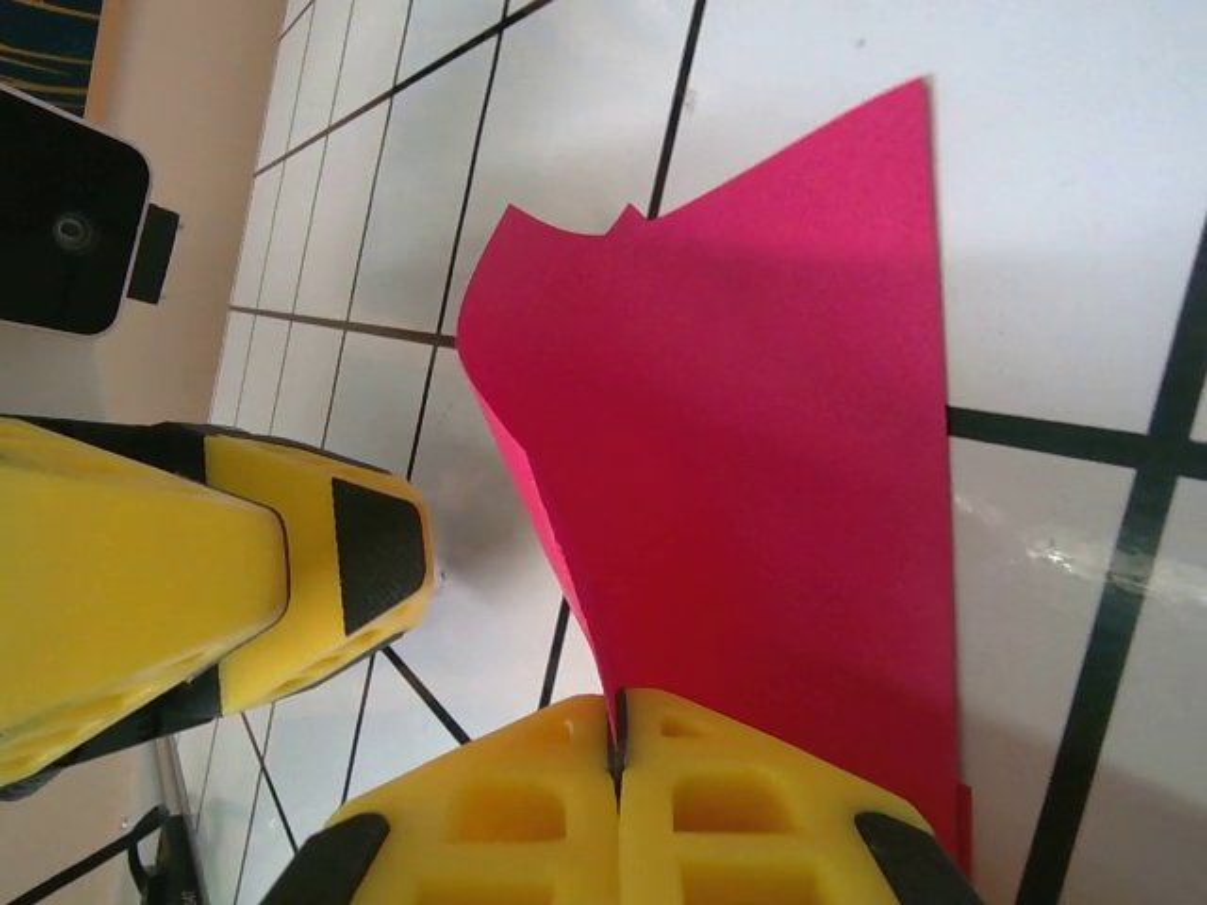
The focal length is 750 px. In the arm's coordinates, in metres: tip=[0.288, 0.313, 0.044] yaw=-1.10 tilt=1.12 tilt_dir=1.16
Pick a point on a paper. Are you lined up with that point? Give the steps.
Paper: at (755, 474)
Going straight down, the gripper lands at: (775, 726)
Offset right in the picture ~ 0.001 m
Offset up in the picture ~ 0.039 m
Picture right, in the arm's axes = (cos(yaw), sin(yaw)) = (cos(-1.10), sin(-1.10)) = (0.454, -0.891)
Picture up, in the arm's axes = (-sin(yaw), cos(yaw)) = (0.891, 0.454)
Move = offset right * picture right + offset up * picture up = 0.001 * (0.454, -0.891) + 0.039 * (0.891, 0.454) = (0.035, 0.017) m
Target = tip + move = (0.288, 0.313) + (0.035, 0.017) = (0.323, 0.330) m
Length of the move = sqrt(0.035**2 + 0.017**2) = 0.039 m
Lined up (within 0.02 m)? 0.039 >= 0.02, so no
